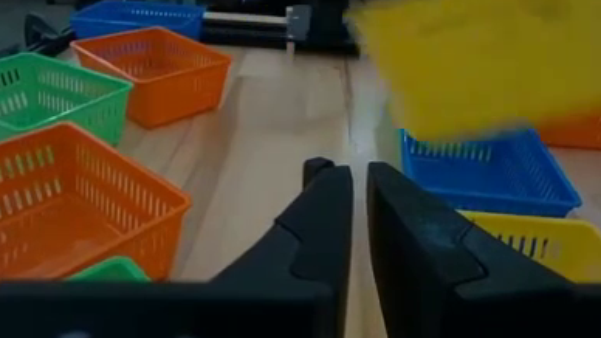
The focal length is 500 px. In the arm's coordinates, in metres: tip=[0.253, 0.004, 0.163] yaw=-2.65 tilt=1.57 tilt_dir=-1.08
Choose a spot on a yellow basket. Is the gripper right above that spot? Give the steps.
Yellow basket: at (563, 244)
Spot straight below the gripper: below the picture
Gap right in the picture ≈ 0.148 m
Gap up in the picture ≈ 0.167 m
Picture right, in the arm's axes = (cos(yaw), sin(yaw)) = (cos(-2.65), sin(-2.65)) = (-0.882, -0.472)
Picture up, in the arm's axes = (-sin(yaw), cos(yaw)) = (0.472, -0.882)
Move = gap right · picture right + gap up · picture up = 0.148 · (-0.882, -0.472) + 0.167 · (0.472, -0.882) = (-0.052, -0.217) m
Goal = tip + move = (0.253, 0.004) + (-0.052, -0.217) = (0.201, -0.213) m
Distance to move = √((-0.052)² + (-0.217)²) = 0.223 m
Lined up (within 0.02 m)? 0.223 ≥ 0.02, so no
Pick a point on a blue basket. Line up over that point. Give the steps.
Blue basket: at (497, 175)
Spot straight below the gripper: below the picture
Gap right in the picture ≈ 0.163 m
Gap up in the picture ≈ 0.317 m
Picture right, in the arm's axes = (cos(yaw), sin(yaw)) = (cos(-2.65), sin(-2.65)) = (-0.882, -0.472)
Picture up, in the arm's axes = (-sin(yaw), cos(yaw)) = (0.472, -0.882)
Move = gap right · picture right + gap up · picture up = 0.163 · (-0.882, -0.472) + 0.317 · (0.472, -0.882) = (0.006, -0.357) m
Goal = tip + move = (0.253, 0.004) + (0.006, -0.357) = (0.259, -0.353) m
Distance to move = √(0.006² + (-0.357)²) = 0.357 m
Lined up before the move (within 0.02 m)? 0.357 ≥ 0.02, so no
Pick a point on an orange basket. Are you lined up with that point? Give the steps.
Orange basket: at (36, 205)
Spot straight below the gripper: below the picture
Gap right in the picture ≈ -0.212 m
Gap up in the picture ≈ 0.222 m
Picture right, in the arm's axes = (cos(yaw), sin(yaw)) = (cos(-2.65), sin(-2.65)) = (-0.882, -0.472)
Picture up, in the arm's axes = (-sin(yaw), cos(yaw)) = (0.472, -0.882)
Move = gap right · picture right + gap up · picture up = -0.212 · (-0.882, -0.472) + 0.222 · (0.472, -0.882) = (0.292, -0.096) m
Goal = tip + move = (0.253, 0.004) + (0.292, -0.096) = (0.545, -0.092) m
Distance to move = √(0.292² + (-0.096)²) = 0.307 m
Lined up (within 0.02 m)? 0.307 ≥ 0.02, so no
